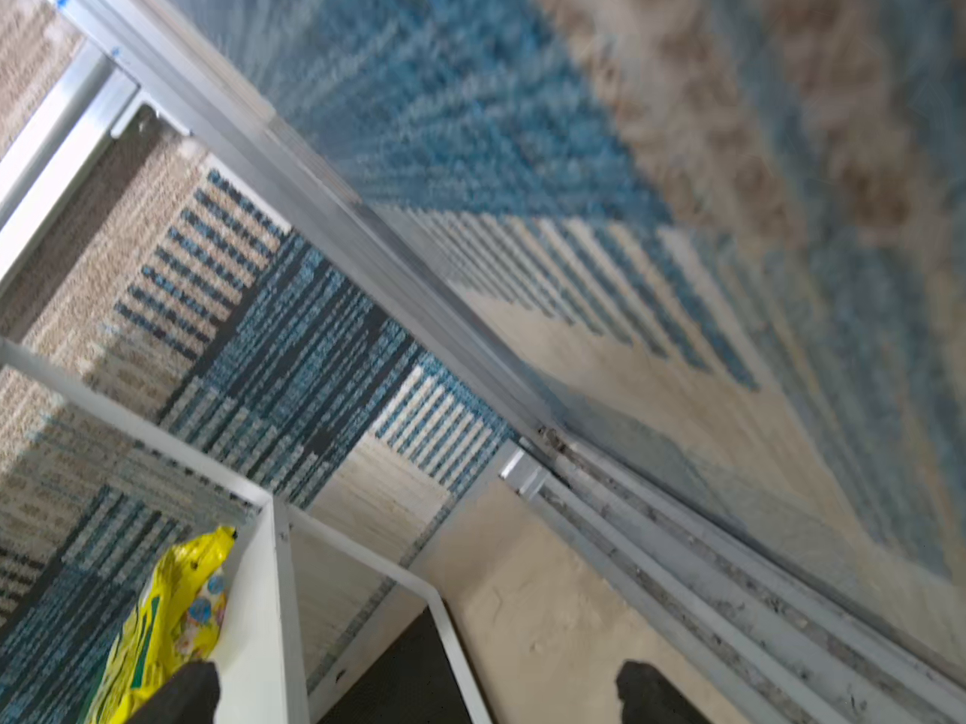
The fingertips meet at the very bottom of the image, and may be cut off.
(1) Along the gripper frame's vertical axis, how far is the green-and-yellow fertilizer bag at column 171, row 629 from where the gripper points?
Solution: down: 13.0 cm
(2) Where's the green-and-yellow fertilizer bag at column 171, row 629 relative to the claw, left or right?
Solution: left
